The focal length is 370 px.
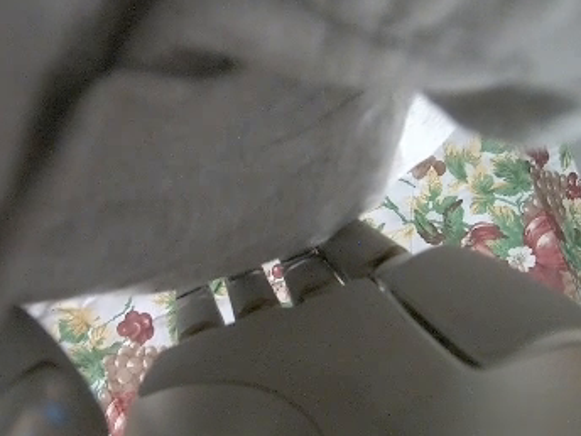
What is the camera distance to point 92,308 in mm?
449

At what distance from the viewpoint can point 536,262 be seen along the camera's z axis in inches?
21.07

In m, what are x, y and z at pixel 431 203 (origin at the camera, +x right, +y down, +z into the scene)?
(0.172, -0.017, 0.519)

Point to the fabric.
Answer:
[98, 109]

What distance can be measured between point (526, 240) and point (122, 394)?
54.2cm

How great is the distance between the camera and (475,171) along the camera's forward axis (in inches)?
20.78

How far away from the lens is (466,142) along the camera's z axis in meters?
0.525

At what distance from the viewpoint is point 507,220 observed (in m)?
0.533

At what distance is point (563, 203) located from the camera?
562mm

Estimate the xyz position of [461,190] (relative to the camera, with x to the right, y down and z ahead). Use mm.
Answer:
(209, -33, 525)

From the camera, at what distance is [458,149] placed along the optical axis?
1.719 ft

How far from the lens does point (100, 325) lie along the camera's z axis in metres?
0.451
